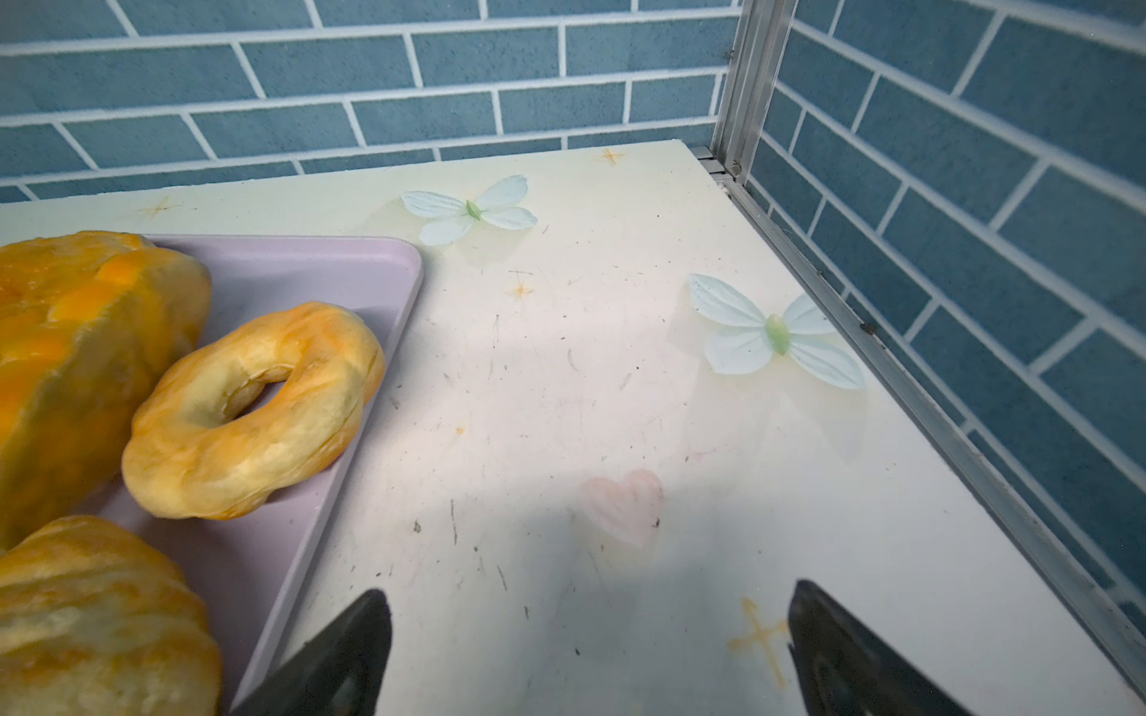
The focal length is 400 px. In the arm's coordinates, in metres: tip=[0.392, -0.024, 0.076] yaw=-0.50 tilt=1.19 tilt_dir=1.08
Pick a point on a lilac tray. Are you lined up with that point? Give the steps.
Lilac tray: at (245, 560)
Where the gripper would land if lowered straight down: (580, 658)
Error right in the picture: about -0.133 m
Error up in the picture: about 0.030 m
Picture right, in the arm's axes = (cos(yaw), sin(yaw)) = (cos(-0.50), sin(-0.50)) = (0.878, -0.479)
Picture up, in the arm's axes = (-sin(yaw), cos(yaw)) = (0.479, 0.878)
Move = error right * picture right + error up * picture up = -0.133 * (0.878, -0.479) + 0.030 * (0.479, 0.878) = (-0.102, 0.090) m
Target = tip + move = (0.392, -0.024) + (-0.102, 0.090) = (0.290, 0.066) m
Distance to move = sqrt((-0.102)^2 + 0.090^2) = 0.136 m
Lined up (within 0.02 m)? 0.136 >= 0.02, so no
